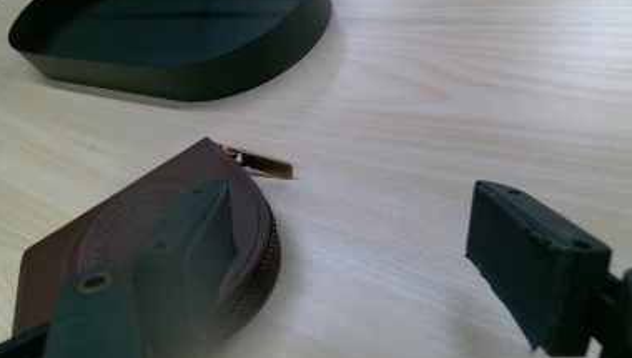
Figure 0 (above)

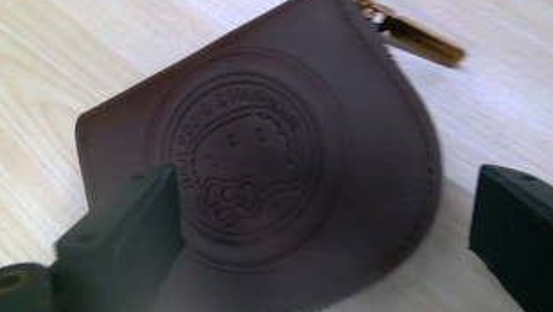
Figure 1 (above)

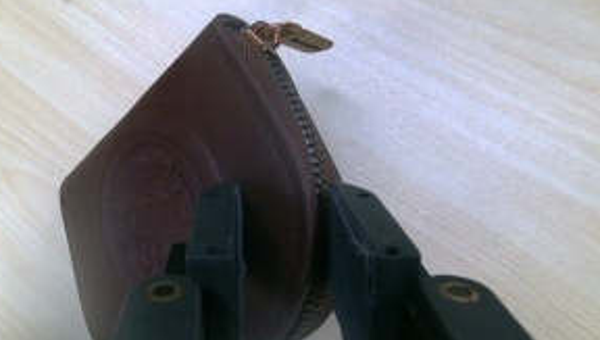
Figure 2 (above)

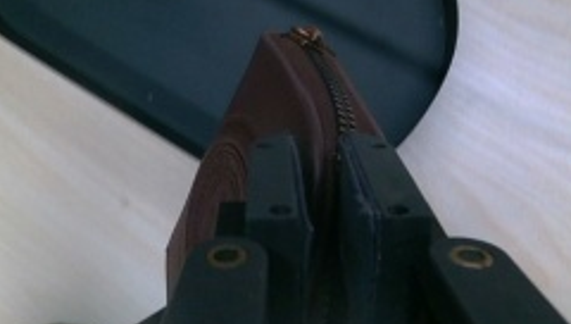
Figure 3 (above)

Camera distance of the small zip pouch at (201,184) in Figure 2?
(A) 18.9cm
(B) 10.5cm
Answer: B
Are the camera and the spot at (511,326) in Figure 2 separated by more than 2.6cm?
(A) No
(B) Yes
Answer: B
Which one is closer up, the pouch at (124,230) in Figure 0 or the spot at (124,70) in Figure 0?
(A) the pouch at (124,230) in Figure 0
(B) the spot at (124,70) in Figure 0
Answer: A
